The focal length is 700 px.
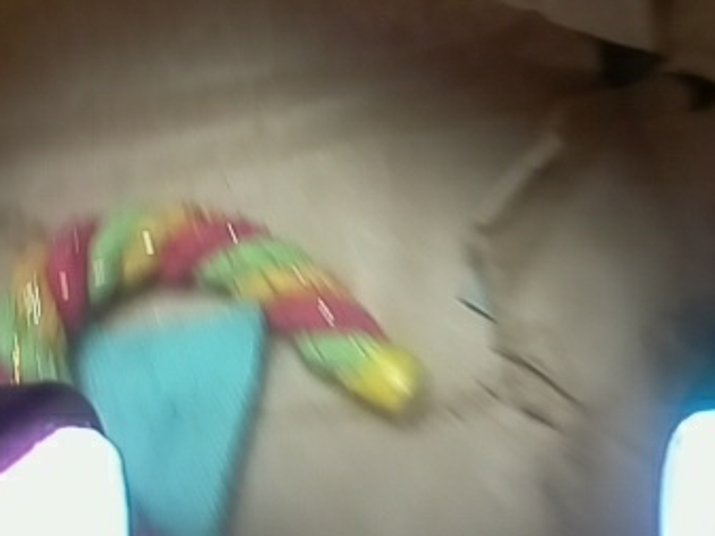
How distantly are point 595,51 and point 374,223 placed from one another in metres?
0.069

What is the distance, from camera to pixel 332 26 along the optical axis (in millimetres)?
169

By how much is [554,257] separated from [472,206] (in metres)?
0.023

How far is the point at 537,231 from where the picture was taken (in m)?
0.166

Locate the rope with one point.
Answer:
(213, 270)

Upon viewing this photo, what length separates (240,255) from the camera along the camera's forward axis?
0.513 ft

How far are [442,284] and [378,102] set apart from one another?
0.160 feet

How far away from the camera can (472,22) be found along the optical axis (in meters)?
0.170

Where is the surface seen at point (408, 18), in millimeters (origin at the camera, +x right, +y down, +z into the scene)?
(13, -62, 169)

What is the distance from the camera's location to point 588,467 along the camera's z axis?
0.508ft

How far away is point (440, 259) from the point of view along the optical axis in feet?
0.547

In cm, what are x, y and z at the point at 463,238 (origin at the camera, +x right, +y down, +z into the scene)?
(2.5, -0.7, 16.7)

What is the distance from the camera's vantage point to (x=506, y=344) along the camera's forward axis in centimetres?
16.1

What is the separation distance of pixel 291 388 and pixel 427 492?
3.7cm

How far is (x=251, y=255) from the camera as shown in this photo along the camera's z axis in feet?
0.514
